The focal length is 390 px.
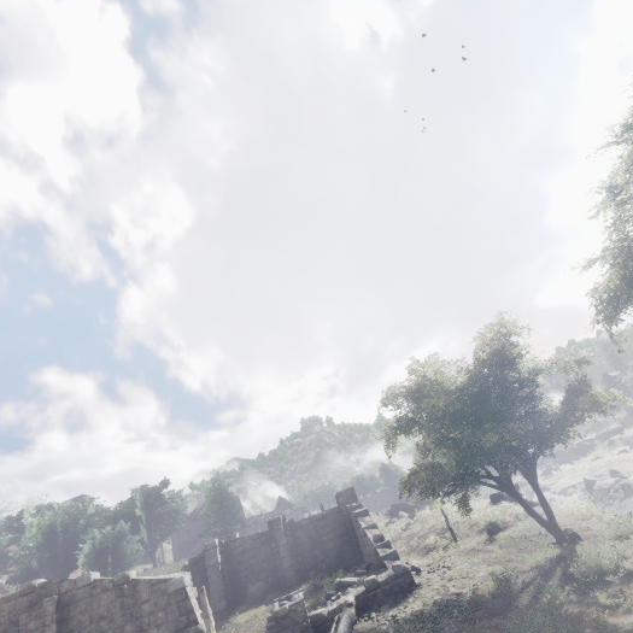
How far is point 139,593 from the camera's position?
15.5 meters

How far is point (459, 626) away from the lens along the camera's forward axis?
11.6m

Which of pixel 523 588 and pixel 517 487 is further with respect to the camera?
pixel 517 487

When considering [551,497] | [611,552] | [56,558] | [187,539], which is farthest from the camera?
[187,539]

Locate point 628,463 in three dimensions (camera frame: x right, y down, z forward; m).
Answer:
(41.82, 19.93, 49.30)

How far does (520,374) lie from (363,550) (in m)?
14.5

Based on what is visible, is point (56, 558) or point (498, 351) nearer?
point (498, 351)

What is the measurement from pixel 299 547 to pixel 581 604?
59.1 feet

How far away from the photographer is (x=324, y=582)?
1856cm

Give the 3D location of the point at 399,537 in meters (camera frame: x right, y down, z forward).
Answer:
(6.76, 17.97, 29.95)

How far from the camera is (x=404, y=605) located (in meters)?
14.6

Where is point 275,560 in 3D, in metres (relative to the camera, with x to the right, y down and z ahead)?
(-2.57, 15.67, 23.82)

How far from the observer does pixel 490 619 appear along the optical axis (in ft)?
37.1

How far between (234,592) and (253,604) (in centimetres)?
254

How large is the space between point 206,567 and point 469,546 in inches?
607

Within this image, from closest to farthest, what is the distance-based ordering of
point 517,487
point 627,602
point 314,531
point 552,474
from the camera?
point 627,602 → point 314,531 → point 517,487 → point 552,474

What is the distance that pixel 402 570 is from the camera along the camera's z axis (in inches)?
626

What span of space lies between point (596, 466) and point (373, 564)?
183ft

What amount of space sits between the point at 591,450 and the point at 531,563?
77.3m

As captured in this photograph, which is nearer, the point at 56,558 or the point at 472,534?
the point at 472,534

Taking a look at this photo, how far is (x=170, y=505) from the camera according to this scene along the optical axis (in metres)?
55.1

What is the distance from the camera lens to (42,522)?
156ft

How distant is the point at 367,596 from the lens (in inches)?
609
